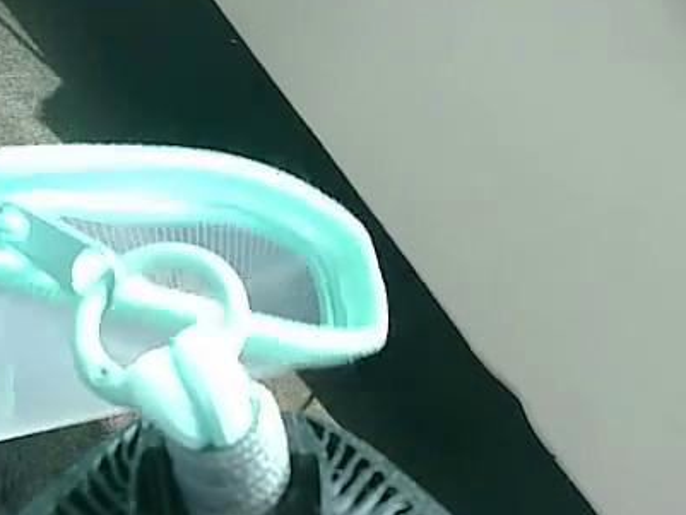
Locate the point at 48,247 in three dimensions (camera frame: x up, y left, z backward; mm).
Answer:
(2, 51, -131)

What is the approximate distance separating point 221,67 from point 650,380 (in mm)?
295

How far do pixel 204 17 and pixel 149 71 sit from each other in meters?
0.06

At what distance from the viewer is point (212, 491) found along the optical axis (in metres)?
0.11

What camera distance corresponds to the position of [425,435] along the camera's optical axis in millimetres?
446

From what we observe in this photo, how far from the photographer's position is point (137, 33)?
17.05 inches

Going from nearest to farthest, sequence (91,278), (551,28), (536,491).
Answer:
1. (91,278)
2. (551,28)
3. (536,491)

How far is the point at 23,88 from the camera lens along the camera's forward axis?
0.38 meters

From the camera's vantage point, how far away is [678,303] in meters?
0.38

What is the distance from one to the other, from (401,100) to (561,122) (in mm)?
83

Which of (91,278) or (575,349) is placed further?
(575,349)

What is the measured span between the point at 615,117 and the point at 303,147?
0.19m

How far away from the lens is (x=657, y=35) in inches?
12.82

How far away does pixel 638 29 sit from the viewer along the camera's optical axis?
1.073 ft

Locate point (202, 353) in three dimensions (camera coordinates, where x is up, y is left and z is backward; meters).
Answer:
(-0.013, 0.019, -0.104)

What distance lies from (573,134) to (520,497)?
9.01 inches

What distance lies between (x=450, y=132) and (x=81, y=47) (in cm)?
19.9

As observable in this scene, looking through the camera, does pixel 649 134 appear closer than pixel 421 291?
Yes

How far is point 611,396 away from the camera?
430mm

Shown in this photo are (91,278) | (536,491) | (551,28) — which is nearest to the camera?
(91,278)

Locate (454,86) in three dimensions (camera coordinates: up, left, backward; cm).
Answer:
(8.1, -5.3, -38.0)

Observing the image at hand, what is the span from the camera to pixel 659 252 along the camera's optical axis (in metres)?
0.37

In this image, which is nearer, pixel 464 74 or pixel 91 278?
pixel 91 278
